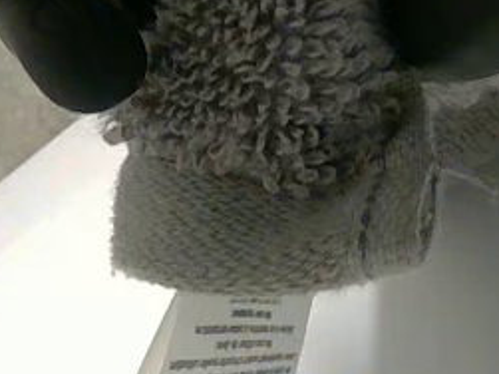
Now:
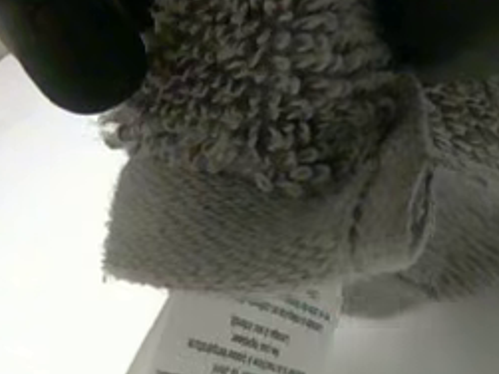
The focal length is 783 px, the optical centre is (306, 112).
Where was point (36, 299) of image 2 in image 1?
[94, 371]
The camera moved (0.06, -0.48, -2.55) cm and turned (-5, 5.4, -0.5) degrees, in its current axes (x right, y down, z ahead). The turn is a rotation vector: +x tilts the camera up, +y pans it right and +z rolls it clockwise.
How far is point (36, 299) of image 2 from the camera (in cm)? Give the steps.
Match in image 1: (94, 371)
Lens distortion: small
Without the rotation = (94, 371) rotated by (5, -5.4, 0.5) degrees = (17, 302)
Shift in x = 17 - 36 = -19 px
Pixels from centre = 17 - 306 = -289 px
Depth = (focal length * move right - pixels from centre * move ahead) / shift = (783 * 0.06 - (-289) * (-2.55)) / (-19) = (46.98 - 736.95) / (-19) = -689.97 / (-19) = 36.3 cm
